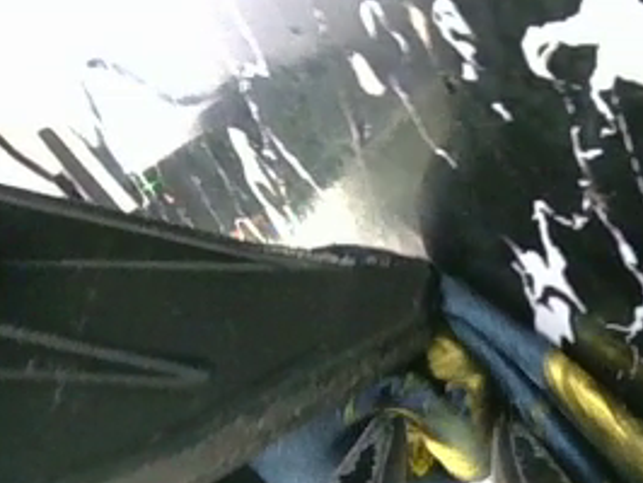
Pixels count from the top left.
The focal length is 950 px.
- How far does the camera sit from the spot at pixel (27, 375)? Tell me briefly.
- It's about 149 mm away.
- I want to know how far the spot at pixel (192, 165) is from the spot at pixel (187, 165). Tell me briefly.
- Roughly 8 mm.
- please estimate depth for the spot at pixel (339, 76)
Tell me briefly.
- Its depth is about 137 mm.
